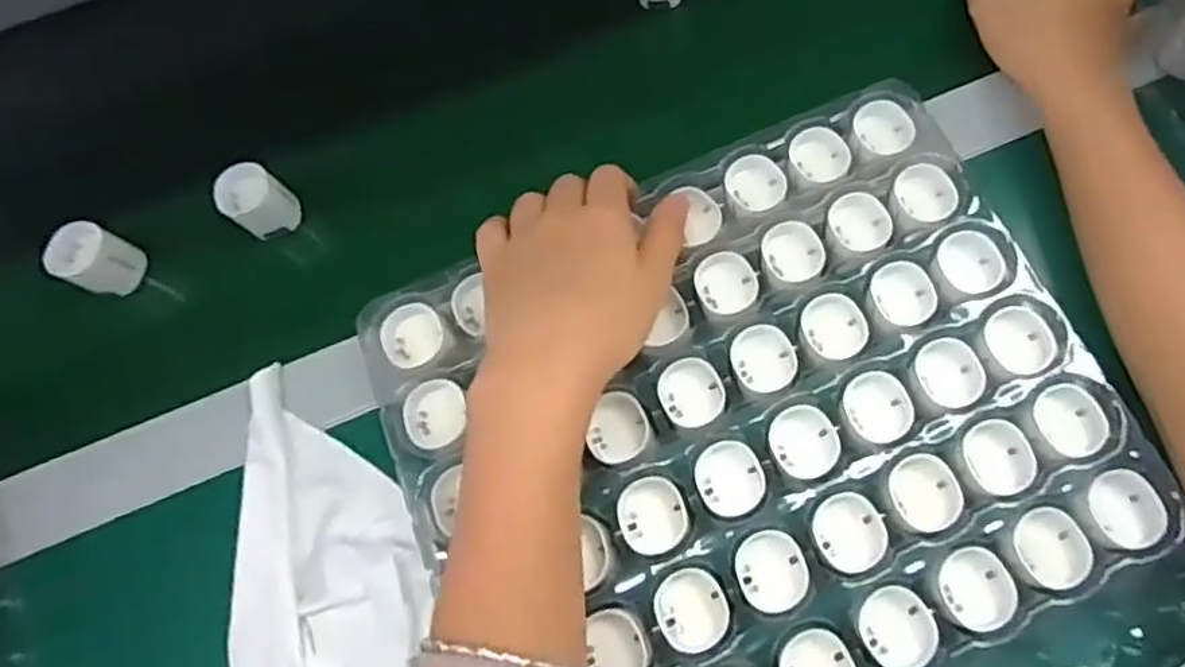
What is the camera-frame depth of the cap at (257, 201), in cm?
43.7
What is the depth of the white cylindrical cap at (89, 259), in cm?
42.9
